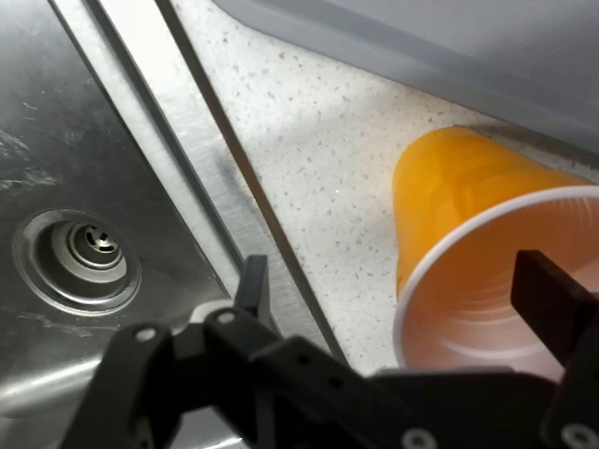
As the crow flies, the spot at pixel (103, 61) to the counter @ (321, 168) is 11.9 centimeters.
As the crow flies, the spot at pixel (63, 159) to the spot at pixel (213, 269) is 19.5 centimeters.
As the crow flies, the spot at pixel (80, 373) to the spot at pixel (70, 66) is 30.5 centimeters.
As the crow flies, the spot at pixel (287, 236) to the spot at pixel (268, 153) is 5.0 centimeters.
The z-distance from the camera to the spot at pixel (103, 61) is 22.0 centimeters.
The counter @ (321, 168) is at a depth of 24.1 centimeters.
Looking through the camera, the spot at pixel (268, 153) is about 23.8 centimeters away.
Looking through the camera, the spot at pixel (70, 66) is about 34.3 centimeters away.
